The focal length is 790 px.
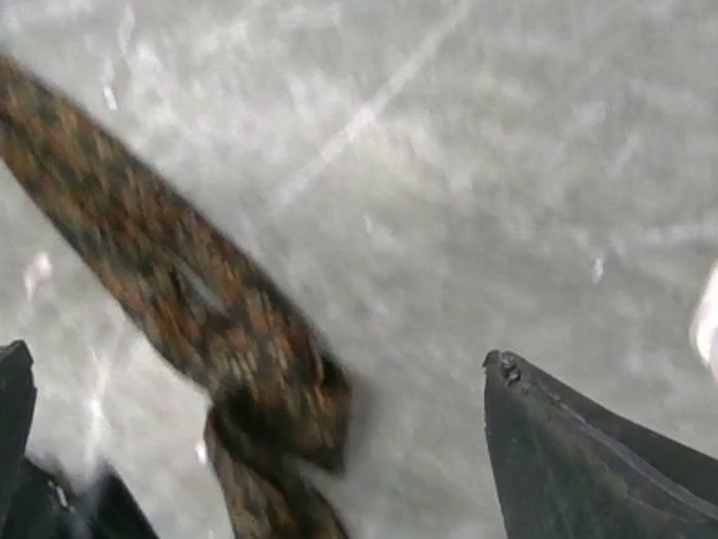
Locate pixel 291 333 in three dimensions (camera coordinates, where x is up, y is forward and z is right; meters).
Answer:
(-0.038, 0.475, -0.042)

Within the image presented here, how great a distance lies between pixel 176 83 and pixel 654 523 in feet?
1.569

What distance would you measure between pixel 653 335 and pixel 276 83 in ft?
0.857

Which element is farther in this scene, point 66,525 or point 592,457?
point 66,525

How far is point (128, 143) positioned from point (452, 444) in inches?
11.23

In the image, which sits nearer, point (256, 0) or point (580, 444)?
point (580, 444)

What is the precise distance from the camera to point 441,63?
0.462m

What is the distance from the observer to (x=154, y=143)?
0.517m

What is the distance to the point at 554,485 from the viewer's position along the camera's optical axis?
11.2 cm

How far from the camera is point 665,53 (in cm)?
42.8

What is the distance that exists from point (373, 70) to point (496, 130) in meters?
0.082

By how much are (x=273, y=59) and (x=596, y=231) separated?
0.218 m

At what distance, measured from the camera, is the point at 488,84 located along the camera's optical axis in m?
0.454

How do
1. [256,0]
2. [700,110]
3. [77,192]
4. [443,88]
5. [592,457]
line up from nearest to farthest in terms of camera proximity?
[592,457] → [700,110] → [443,88] → [256,0] → [77,192]

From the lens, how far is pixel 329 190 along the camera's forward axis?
1.579 feet

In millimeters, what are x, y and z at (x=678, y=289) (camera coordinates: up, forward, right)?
(-10, 427, 164)

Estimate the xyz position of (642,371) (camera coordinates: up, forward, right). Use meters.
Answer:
(-0.054, 0.432, 0.147)

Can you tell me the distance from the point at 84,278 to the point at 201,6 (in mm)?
199

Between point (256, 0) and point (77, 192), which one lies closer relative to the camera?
point (256, 0)

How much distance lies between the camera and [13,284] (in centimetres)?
55.0

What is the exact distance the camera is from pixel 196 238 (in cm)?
50.1

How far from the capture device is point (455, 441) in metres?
0.460

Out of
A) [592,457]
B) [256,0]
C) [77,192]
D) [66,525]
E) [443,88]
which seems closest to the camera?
[592,457]
